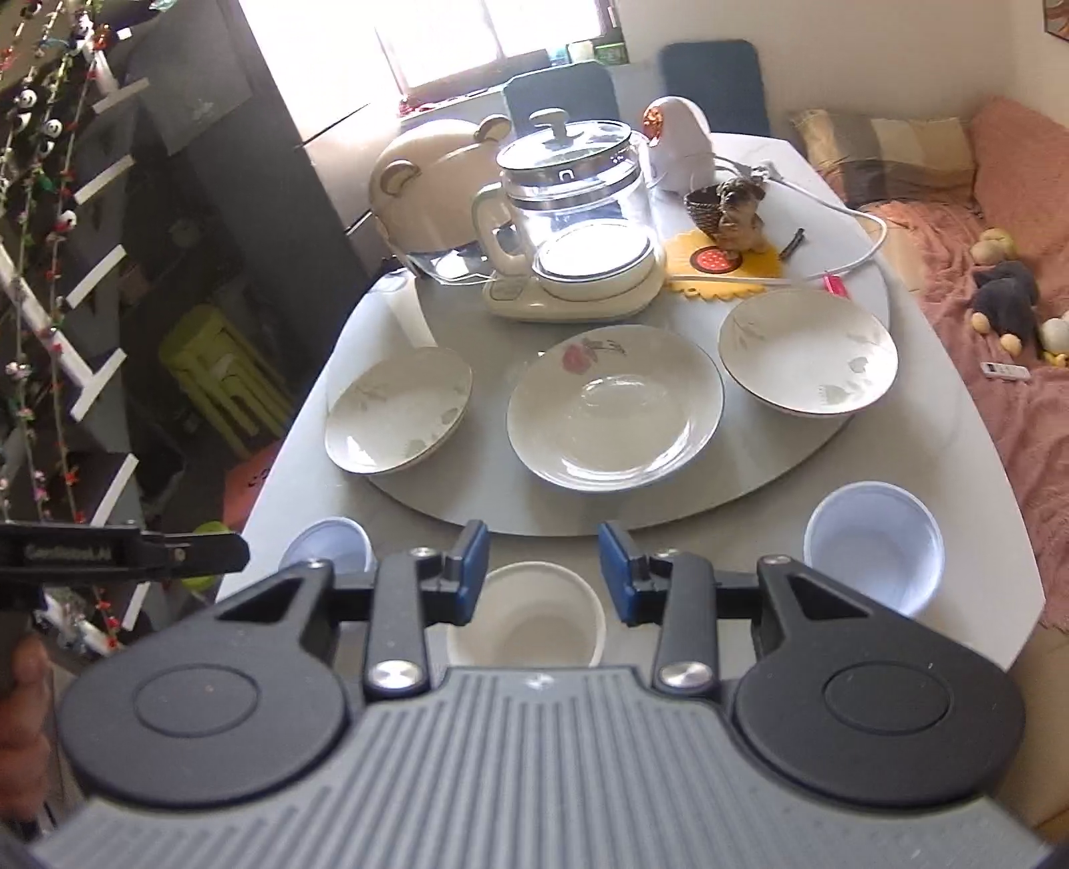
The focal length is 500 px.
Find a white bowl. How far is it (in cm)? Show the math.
Position in the image: (614, 408)
Opposite edges: (510, 439), (720, 377)
Apparent span = √((720 − 510)² + (439 − 377)²) = 219 px
Real span ≈ 20.0 cm
Depth = focal length × real span / apparent span = 500 × 20.0 / 219 = 45.7 cm
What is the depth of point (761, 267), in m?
0.57
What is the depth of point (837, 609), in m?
0.07
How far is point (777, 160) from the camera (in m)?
0.81
